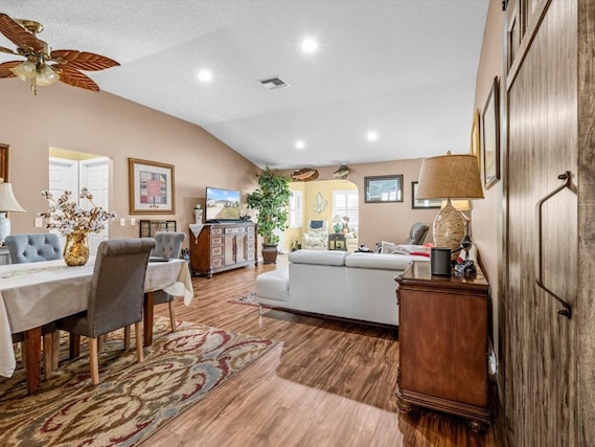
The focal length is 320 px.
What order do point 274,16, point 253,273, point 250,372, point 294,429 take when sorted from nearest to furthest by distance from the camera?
point 294,429 → point 250,372 → point 274,16 → point 253,273

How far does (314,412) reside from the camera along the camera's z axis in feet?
6.16

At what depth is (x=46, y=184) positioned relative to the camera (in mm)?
4126

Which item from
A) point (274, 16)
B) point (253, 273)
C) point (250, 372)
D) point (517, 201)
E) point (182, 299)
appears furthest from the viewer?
point (253, 273)

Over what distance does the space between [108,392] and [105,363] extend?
0.48 m

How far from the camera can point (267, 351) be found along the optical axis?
272 centimetres

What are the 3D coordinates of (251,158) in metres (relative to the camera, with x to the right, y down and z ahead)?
(-1.15, -1.62, 7.93)

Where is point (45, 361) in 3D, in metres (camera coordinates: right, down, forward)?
(-1.80, 0.99, 2.25)

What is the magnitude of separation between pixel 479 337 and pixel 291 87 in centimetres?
407

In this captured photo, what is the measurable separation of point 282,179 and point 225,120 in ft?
7.30

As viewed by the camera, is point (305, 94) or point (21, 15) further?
point (305, 94)

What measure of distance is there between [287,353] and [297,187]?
8.79 meters

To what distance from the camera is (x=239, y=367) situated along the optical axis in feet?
7.90

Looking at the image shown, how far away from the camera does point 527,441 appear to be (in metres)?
1.14

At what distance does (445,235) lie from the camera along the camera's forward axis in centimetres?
213

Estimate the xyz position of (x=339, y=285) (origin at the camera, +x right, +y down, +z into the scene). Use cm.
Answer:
(41, 61, 319)

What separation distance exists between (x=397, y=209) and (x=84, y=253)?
20.5 ft

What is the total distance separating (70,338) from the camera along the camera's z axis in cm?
255

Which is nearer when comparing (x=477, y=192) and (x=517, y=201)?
(x=517, y=201)

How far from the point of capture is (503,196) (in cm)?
160

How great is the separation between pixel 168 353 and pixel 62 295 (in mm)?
975

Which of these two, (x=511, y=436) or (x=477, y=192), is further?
(x=477, y=192)

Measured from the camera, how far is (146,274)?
261 centimetres
